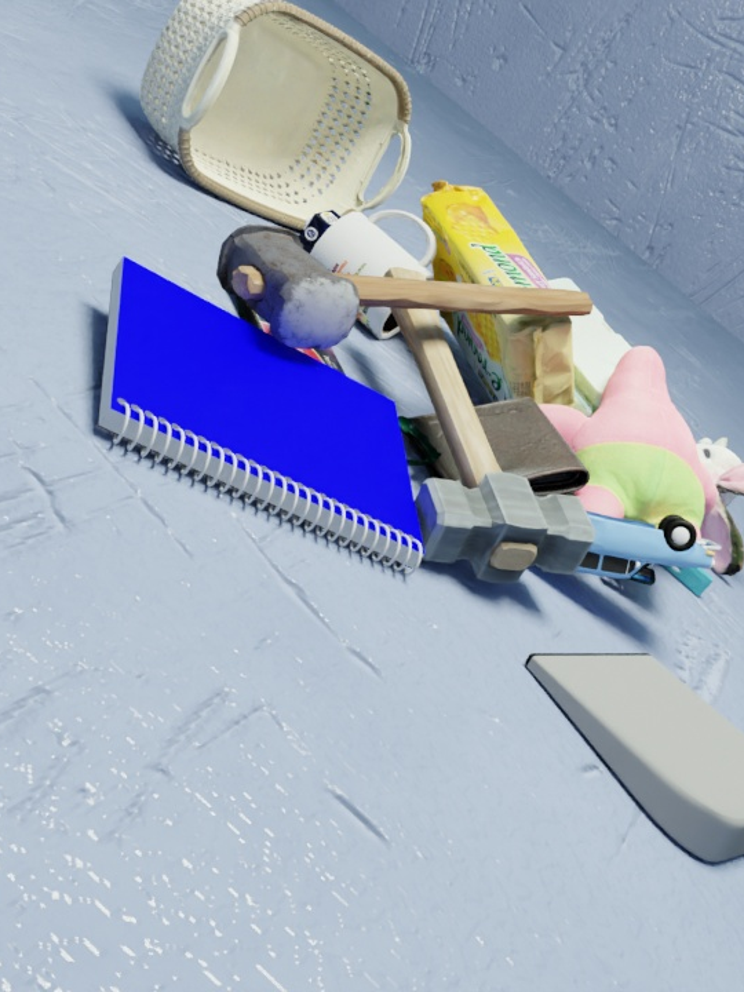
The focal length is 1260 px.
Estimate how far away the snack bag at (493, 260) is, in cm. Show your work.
Opposite edges: (437, 181), (558, 404)
True span across the view: about 23.2 cm
Span in the image = sqrt((558 - 437)^2 + (404 - 181)^2) = 254 px
Depth = focal length * true span / span in the image = 1260 * 23.2 / 254 = 115.1 cm
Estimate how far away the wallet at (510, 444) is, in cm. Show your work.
Opposite edges: (407, 445), (569, 446)
True span across the view: about 12.4 cm
Span in the image = sqrt((569 - 407)^2 + (446 - 445)^2) = 162 px
Depth = focal length * true span / span in the image = 1260 * 12.4 / 162 = 96.4 cm
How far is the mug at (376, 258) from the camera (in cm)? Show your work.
Opposite edges: (304, 244), (436, 244)
True span across the view: about 11.8 cm
Span in the image = 436 - 304 = 132 px
Depth = focal length * true span / span in the image = 1260 * 11.8 / 132 = 112.6 cm
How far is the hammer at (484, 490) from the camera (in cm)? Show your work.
Opposite edges: (423, 309), (455, 564)
True span across the view: about 18.9 cm
Span in the image = sqrt((455 - 423)^2 + (564 - 309)^2) = 257 px
Depth = focal length * true span / span in the image = 1260 * 18.9 / 257 = 92.7 cm
